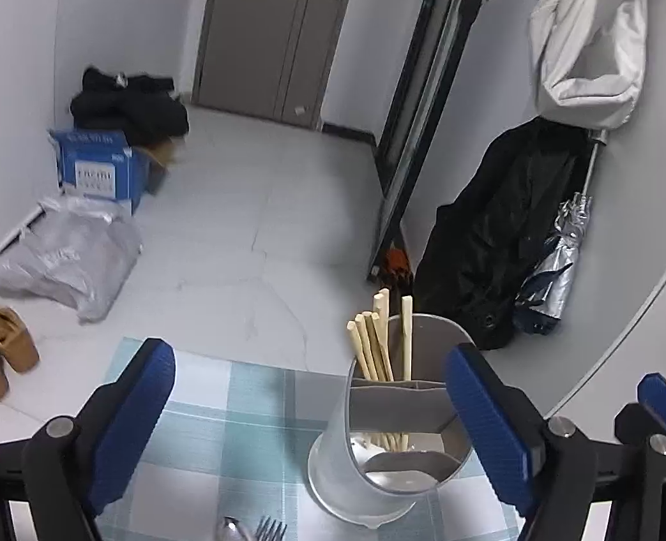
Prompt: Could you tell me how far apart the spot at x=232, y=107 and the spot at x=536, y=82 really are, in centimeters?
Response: around 231.2 centimeters

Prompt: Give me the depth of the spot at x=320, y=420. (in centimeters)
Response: around 39.9 centimeters

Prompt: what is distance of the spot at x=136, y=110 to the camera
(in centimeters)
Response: around 102.8 centimeters

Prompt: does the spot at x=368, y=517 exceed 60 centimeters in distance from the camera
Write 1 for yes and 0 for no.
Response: 0

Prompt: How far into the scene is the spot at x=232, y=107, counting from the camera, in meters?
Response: around 2.391 meters

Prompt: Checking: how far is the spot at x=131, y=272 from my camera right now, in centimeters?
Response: around 105.5 centimeters

